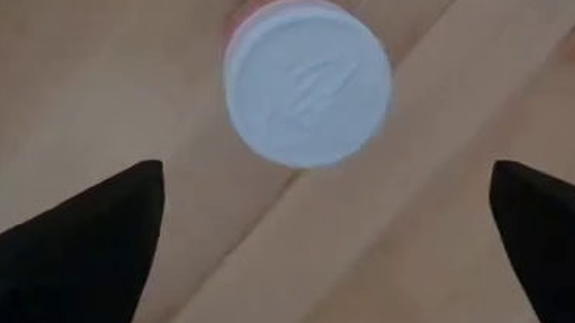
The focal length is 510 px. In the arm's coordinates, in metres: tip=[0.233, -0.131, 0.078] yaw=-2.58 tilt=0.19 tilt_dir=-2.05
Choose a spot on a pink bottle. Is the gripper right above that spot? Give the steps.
Pink bottle: at (306, 80)
Going straight down, the gripper lands at: (319, 159)
Gap right in the image ≈ -0.002 m
Gap up in the image ≈ 0.020 m
Image right, in the arm's axes = (cos(yaw), sin(yaw)) = (cos(-2.58), sin(-2.58)) = (-0.846, -0.533)
Image up, in the arm's axes = (-sin(yaw), cos(yaw)) = (0.533, -0.846)
Move = gap right × image right + gap up × image up = -0.002 × (-0.846, -0.533) + 0.020 × (0.533, -0.846) = (0.012, -0.016) m
New position = tip + move = (0.233, -0.131) + (0.012, -0.016) = (0.245, -0.147) m
Length of the move = √(0.012² + (-0.016)²) = 0.02000 m
Lined up (within 0.02 m)? 0.02000 ≥ 0.02, so no
